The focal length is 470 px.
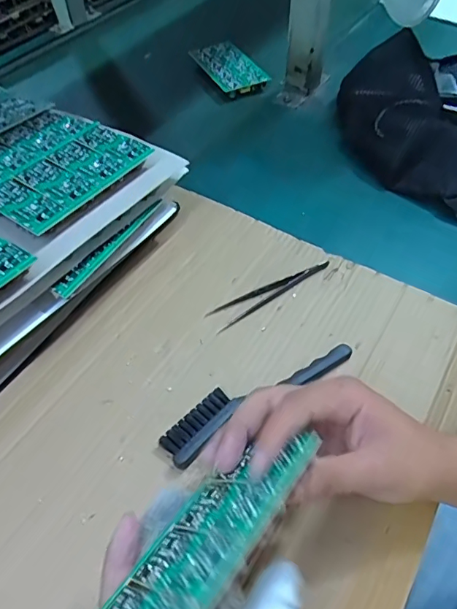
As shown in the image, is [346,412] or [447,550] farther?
[447,550]

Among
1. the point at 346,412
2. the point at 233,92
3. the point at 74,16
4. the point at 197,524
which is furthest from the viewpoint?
the point at 74,16

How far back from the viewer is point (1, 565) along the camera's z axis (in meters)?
0.304

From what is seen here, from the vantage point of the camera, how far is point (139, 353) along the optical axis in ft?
1.305

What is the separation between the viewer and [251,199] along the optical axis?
0.553m

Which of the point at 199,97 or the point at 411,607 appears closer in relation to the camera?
the point at 411,607

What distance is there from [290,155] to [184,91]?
0.220 metres

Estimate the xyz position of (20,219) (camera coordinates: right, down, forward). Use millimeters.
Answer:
(-162, -66, 366)

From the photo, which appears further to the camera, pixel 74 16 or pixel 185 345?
pixel 74 16

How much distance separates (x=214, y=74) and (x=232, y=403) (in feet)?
1.686

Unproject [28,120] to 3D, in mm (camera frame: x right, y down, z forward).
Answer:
(-194, -179, 457)

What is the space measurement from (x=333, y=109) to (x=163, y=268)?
1.058 ft

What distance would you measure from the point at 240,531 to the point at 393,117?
48.2 centimetres

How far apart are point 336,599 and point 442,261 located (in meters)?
0.342

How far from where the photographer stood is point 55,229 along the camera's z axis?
1.245 feet

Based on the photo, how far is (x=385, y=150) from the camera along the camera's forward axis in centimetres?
53.5

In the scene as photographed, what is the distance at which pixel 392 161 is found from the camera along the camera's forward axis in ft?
1.739

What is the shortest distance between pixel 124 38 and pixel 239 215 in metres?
0.461

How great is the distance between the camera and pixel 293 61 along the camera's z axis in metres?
0.621

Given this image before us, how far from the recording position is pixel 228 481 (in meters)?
0.274

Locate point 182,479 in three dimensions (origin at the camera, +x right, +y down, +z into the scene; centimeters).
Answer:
(-3.3, 12.5, 33.7)

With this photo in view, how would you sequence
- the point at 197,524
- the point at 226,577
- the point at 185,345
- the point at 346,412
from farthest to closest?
the point at 185,345 > the point at 346,412 > the point at 197,524 > the point at 226,577

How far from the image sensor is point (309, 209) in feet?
1.735
